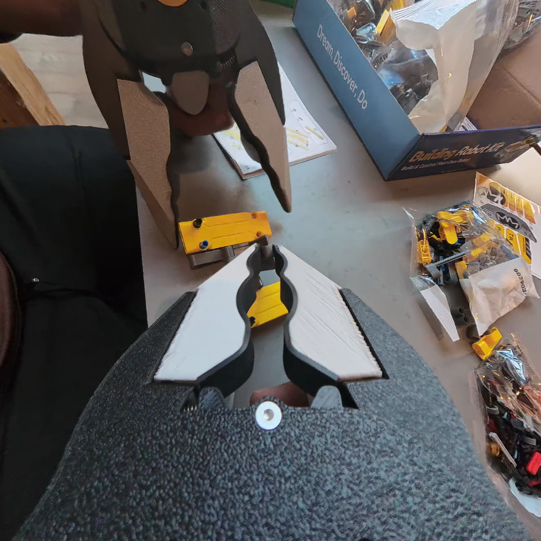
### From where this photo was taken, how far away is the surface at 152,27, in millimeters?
Roughly 120 mm from the viewpoint.

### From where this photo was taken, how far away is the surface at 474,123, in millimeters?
Roughly 349 mm from the viewpoint.

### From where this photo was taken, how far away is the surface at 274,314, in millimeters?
Roughly 163 mm from the viewpoint.

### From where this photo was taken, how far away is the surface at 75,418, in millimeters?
Roughly 196 mm from the viewpoint.

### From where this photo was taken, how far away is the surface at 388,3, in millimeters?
Roughly 287 mm from the viewpoint.

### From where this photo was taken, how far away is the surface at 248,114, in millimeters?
Roughly 153 mm from the viewpoint.

